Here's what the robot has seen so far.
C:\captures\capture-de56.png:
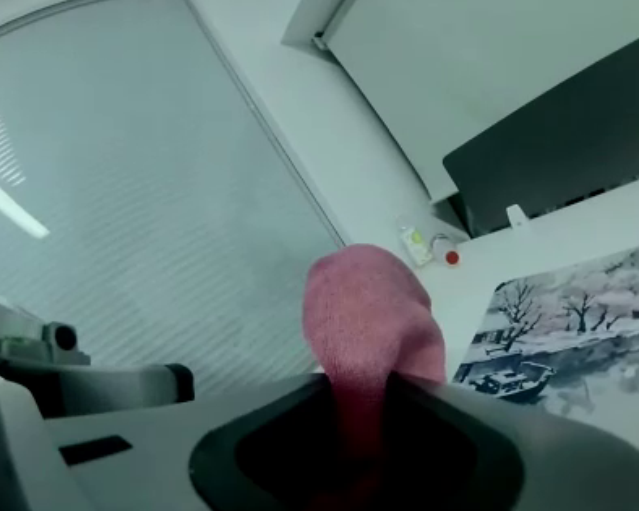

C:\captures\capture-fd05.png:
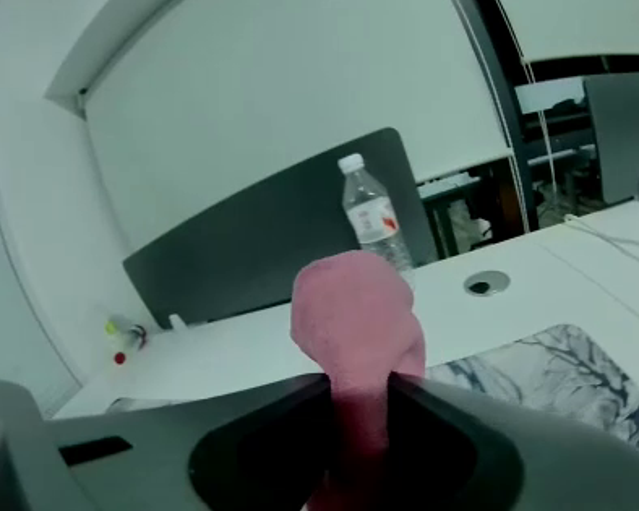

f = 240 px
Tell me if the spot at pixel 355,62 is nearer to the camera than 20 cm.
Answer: no
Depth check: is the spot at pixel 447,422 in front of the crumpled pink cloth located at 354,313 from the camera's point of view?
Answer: yes
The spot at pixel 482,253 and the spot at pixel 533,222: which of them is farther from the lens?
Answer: spot at pixel 533,222
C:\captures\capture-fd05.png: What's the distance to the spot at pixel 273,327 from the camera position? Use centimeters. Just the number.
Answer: 47.3
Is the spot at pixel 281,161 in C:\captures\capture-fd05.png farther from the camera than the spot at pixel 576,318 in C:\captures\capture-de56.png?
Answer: yes
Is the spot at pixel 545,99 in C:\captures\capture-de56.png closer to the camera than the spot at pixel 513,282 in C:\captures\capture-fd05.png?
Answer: no
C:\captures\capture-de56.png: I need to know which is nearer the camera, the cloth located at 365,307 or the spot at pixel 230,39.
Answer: cloth located at 365,307
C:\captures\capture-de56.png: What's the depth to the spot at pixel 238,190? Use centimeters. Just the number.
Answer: 63.0
